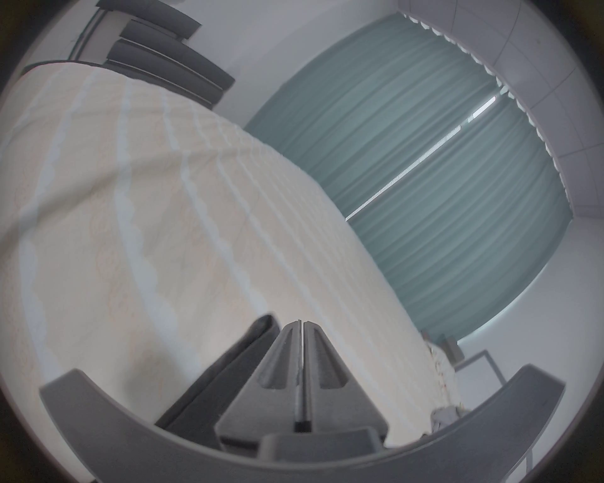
The point at (192, 239) — depth, in mm? Answer in a sentence.
Answer: Its depth is about 124 mm.
The point at (391, 213) — depth, in mm? Answer in a sentence.
Answer: Its depth is about 1275 mm.
The point at (191, 237) — depth, in mm? Answer in a sentence.
Answer: Its depth is about 124 mm.
The point at (221, 333) — depth, in mm? Answer in a sentence.
Answer: Its depth is about 98 mm.
The point at (271, 290) — depth, in mm? Answer in a sentence.
Answer: Its depth is about 166 mm.
The point at (312, 283) — depth, in mm? Answer in a sentence.
Answer: Its depth is about 240 mm.
Report the depth value at the point at (318, 135). (in mm) Tell me briefly.
Answer: Looks like 1413 mm.
For the log: distance between the point at (391, 213) and the point at (312, 283), in mm? Tell me briefly.
Answer: Looks like 1315 mm.
